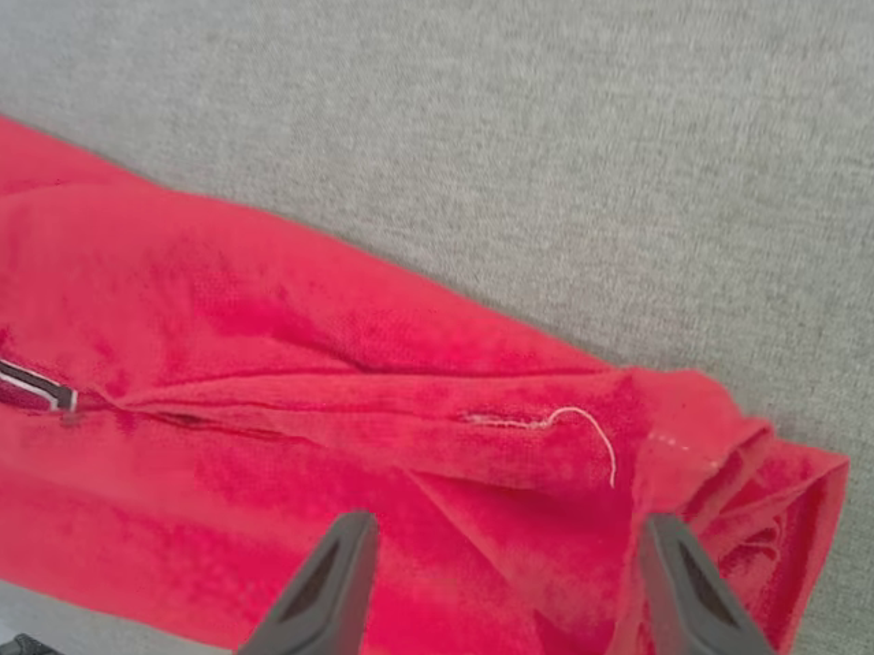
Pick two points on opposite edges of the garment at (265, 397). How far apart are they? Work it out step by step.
Actual size ~ 13.1 cm
Endpoints: (173, 633), (330, 236)
Size in the image = sqrt((330 - 173)**2 + (633 - 236)**2) = 427 px
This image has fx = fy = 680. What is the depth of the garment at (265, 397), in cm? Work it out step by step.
Depth = focal length * actual size / size in the image = 680 * 13.1 / 427 = 20.9 cm
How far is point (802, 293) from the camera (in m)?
0.17
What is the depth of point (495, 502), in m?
0.17
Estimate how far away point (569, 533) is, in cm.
15.9
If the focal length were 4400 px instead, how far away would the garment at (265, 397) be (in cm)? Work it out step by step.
Depth = focal length * actual size / size in the image = 4400 * 13.1 / 427 = 135.0 cm
